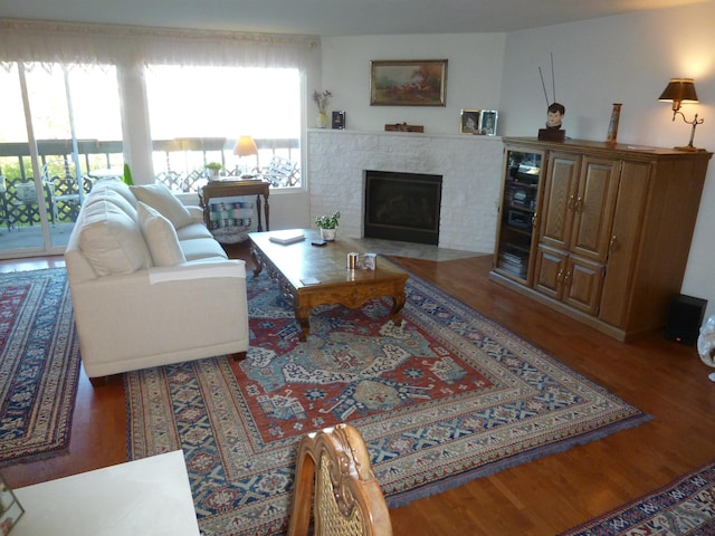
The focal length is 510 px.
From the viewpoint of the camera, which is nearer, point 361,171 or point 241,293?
point 241,293

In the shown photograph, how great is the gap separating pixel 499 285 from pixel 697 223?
1.71m

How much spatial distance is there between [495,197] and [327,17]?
2.65 metres

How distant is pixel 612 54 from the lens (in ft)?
14.3

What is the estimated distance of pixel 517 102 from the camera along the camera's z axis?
553cm

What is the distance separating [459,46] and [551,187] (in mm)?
2404

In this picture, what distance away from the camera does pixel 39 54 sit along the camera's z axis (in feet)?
16.5

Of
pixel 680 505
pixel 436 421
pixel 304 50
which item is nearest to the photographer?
pixel 680 505

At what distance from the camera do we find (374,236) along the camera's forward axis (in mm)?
6676

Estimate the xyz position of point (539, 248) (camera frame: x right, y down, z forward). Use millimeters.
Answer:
(1596, -172, 4465)

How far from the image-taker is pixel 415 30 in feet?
18.2

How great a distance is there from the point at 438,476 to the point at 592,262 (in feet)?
7.83

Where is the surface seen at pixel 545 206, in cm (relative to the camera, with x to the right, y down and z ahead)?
(162, -53, 436)

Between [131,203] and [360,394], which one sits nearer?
[360,394]

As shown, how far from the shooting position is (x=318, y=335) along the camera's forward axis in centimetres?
375

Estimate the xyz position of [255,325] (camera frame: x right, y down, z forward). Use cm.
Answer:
(-78, 44, 390)

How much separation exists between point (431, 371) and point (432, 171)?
3.39 metres

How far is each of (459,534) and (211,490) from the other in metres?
1.07

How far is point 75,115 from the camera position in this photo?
17.8ft

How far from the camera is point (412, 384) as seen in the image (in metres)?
3.12

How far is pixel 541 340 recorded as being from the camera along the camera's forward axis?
12.5 feet

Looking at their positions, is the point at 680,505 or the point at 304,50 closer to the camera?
the point at 680,505

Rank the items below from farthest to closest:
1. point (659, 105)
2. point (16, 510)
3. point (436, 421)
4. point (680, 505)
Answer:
point (659, 105) > point (436, 421) > point (680, 505) > point (16, 510)
